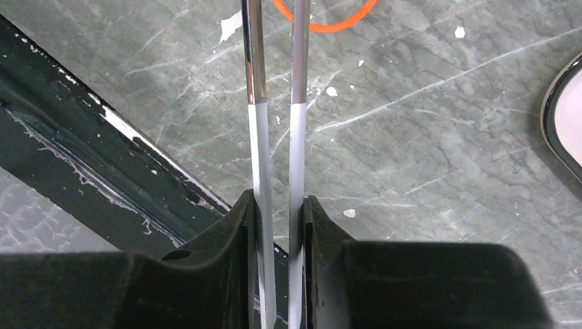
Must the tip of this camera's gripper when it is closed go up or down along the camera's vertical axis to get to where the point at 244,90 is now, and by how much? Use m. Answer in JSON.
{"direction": "up", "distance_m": 0.074}

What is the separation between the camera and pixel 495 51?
0.672ft

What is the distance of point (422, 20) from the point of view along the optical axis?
0.659 ft

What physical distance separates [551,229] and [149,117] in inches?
13.89

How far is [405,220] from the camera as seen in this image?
10.27 inches

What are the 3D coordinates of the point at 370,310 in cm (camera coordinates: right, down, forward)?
(0.9, 1.7, 3.5)

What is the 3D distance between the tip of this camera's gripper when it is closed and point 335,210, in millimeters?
123

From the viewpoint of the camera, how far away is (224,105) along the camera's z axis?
235 mm

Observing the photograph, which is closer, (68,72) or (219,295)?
(219,295)

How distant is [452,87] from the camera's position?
216 millimetres

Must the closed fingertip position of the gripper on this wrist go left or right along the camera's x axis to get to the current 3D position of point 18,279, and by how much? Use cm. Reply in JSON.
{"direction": "left", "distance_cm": 2.4}

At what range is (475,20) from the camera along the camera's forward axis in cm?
19.8

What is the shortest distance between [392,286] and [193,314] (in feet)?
0.14

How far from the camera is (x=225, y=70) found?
8.83 inches

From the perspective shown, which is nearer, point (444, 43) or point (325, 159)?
point (444, 43)

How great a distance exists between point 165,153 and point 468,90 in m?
0.24

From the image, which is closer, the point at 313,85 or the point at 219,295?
the point at 219,295

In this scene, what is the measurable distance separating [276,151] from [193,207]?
9.5 centimetres

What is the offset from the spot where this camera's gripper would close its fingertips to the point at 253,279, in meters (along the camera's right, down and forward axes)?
(-0.011, 0.026, -0.034)

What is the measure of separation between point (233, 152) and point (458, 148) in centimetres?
18.1

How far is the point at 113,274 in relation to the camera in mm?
34

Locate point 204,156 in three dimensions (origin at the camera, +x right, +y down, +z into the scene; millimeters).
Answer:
(-78, -6, 253)

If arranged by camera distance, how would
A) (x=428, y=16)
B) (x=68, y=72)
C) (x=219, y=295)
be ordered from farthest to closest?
(x=68, y=72) > (x=428, y=16) > (x=219, y=295)

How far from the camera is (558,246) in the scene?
25.9 centimetres

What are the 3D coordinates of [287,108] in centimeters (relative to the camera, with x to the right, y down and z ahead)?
(-0.7, -4.2, 23.2)

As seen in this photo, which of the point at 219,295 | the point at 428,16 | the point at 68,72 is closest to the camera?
the point at 219,295

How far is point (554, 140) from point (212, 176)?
0.861ft
